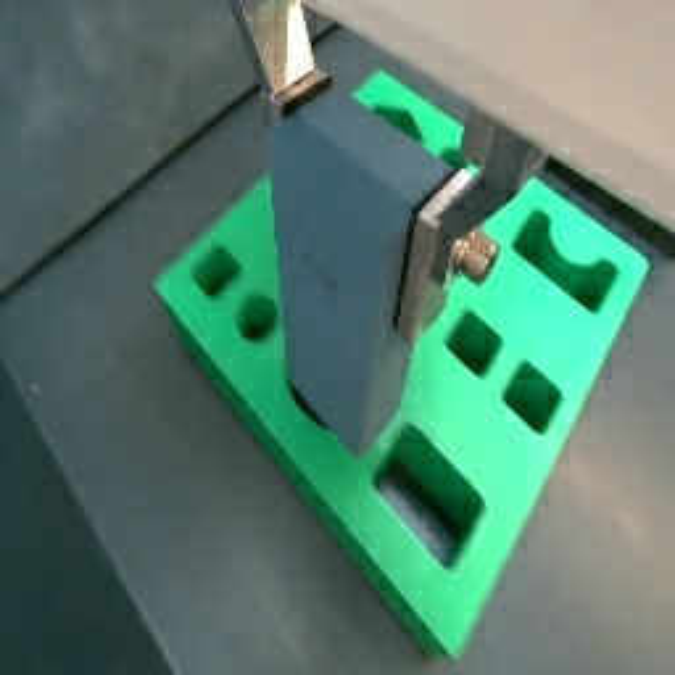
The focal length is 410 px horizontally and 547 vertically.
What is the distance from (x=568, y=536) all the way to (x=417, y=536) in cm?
9.3

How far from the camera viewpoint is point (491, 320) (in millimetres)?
254

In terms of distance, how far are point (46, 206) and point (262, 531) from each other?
26.1 centimetres

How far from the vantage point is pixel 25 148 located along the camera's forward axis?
1.034 ft

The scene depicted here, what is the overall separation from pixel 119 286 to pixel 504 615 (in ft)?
1.053

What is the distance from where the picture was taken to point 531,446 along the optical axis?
0.223m

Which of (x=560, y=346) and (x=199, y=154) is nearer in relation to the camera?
(x=560, y=346)

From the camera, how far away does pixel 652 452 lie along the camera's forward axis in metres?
0.272

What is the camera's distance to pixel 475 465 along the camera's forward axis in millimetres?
219

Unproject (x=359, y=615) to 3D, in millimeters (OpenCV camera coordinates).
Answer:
(17, 119, 236)

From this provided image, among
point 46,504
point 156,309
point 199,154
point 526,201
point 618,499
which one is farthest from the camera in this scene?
point 199,154

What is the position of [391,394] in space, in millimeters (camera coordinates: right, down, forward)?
(26, 17, 172)

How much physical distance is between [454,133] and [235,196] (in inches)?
7.34

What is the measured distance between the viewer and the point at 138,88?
1.165ft

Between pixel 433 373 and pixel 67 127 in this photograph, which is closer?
pixel 433 373

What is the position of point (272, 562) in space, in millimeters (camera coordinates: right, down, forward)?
(-34, 101, 248)

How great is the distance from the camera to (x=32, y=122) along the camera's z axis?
316 millimetres

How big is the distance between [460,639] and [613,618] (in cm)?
11.4

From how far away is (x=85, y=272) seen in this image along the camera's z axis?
1.091 ft

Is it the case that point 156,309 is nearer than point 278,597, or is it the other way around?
point 278,597

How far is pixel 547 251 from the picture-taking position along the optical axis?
0.285m

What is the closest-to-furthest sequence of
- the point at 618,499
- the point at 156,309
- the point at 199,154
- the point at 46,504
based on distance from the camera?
1. the point at 46,504
2. the point at 618,499
3. the point at 156,309
4. the point at 199,154

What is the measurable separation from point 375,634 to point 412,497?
64 mm
